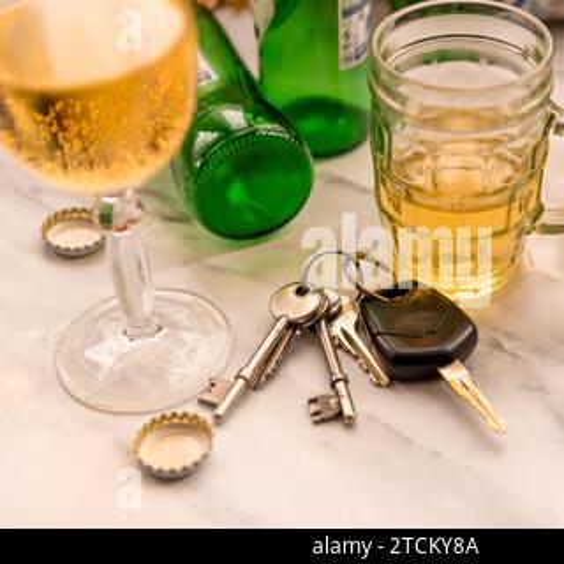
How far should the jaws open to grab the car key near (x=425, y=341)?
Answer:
Something like 3.8 cm.
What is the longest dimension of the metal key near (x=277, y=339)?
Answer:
Approximately 6.4 cm.
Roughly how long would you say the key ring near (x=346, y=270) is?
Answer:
My estimate is 3.9 cm.
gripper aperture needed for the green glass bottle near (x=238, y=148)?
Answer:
That'd be about 5.3 cm.
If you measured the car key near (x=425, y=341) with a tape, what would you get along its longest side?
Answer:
Best guess, 7.4 cm.
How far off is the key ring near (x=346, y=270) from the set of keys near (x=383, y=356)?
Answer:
Roughly 6.3 cm.
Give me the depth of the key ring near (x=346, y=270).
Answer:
About 74.0 cm from the camera.
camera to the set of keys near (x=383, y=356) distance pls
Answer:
Looks like 68.9 cm.
